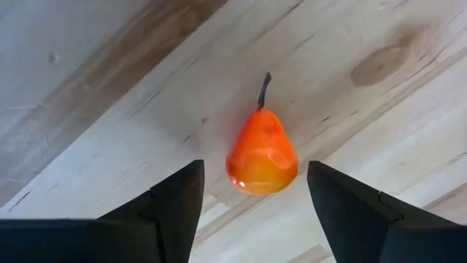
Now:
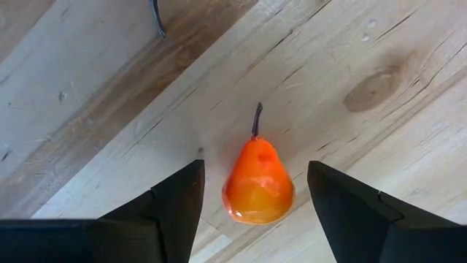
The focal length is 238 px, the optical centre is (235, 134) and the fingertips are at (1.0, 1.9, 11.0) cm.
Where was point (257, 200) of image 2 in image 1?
[261, 172]
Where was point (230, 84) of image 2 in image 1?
[240, 51]
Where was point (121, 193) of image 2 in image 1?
[119, 163]
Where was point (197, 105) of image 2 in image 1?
[203, 73]
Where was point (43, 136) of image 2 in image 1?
[34, 102]
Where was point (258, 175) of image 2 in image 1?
[262, 147]
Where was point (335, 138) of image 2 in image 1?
[338, 111]
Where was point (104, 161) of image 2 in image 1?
[102, 131]
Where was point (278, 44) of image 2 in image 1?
[292, 9]
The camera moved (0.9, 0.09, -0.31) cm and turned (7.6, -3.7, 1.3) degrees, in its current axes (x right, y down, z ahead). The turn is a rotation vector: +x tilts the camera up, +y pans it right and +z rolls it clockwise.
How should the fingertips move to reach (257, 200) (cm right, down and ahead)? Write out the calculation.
In image 1: (261, 172)
Lens distortion: small
With the camera's turn undone = (261, 172) rotated by (-7.6, 3.7, -1.3) degrees = (279, 205)
Disparity in x = 279 - 257 = 22 px
Pixels from centre = 279 - 235 = 44 px
Depth = (focal length · move right - pixels from centre · move ahead) / disparity = (238 · 0.9 - 44 · (-0.31)) / 22 = (214.2 - (-13.64)) / 22 = 227.84 / 22 = 10.4 cm
Right of the camera = (x - centre x) · depth / focal length = (257 - 235) · 10.4 / 238 = 1.0 cm
Down from the camera = (y - centre y) · depth / focal length = (200 - 134) · 10.4 / 238 = 2.9 cm
Offset = (right, down, depth) - fingertips = (1.0, 2.9, 10.4) - (1.0, 1.9, 11.0) = (0.0, 1.0, -0.6) cm
Is that point where the fingertips would close? yes
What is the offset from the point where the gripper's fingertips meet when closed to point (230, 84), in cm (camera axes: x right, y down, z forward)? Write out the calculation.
In image 1: (240, 51)
Lens distortion: small
With the camera's turn undone = (240, 51) rotated by (-7.6, 3.7, -1.3) degrees = (254, 85)
Disparity in x = 254 - 230 = 24 px
Pixels from centre = 254 - 235 = 19 px
Depth = (focal length · move right - pixels from centre · move ahead) / disparity = (238 · 0.9 - 19 · (-0.31)) / 24 = (214.2 - (-5.89)) / 24 = 220.09 / 24 = 9.2 cm
Right of the camera = (x - centre x) · depth / focal length = (230 - 235) · 9.2 / 238 = -0.2 cm
Down from the camera = (y - centre y) · depth / focal length = (84 - 134) · 9.2 / 238 = -1.9 cm
Offset = (right, down, depth) - fingertips = (-0.2, -1.9, 9.2) - (1.0, 1.9, 11.0) = (-1.2, -3.8, -1.8) cm
Is that point where the fingertips would close? no
